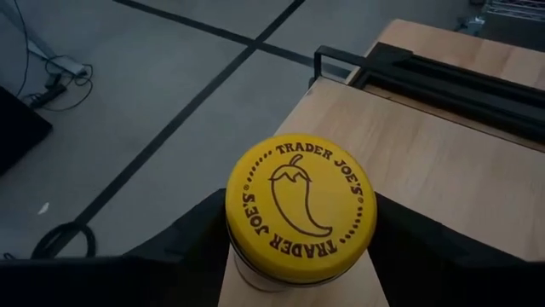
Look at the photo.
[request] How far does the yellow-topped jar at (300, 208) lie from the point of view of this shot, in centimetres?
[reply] The yellow-topped jar at (300, 208) sits about 8 centimetres away.
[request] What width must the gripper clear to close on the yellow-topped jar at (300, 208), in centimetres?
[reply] Something like 4 centimetres.
